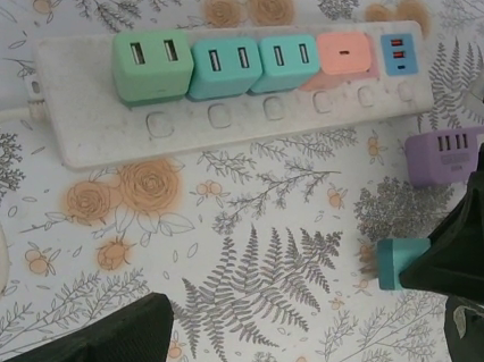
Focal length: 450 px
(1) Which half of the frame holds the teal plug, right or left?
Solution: left
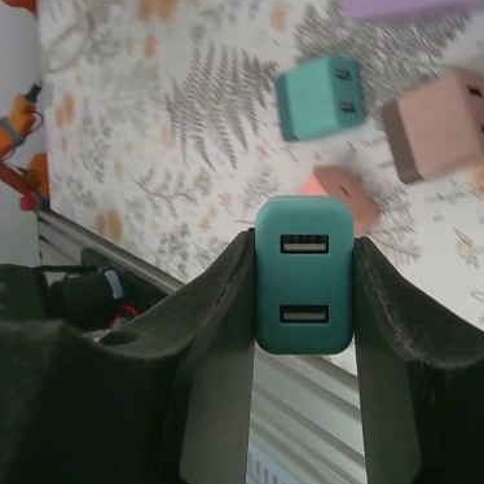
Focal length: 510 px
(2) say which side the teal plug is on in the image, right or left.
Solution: right
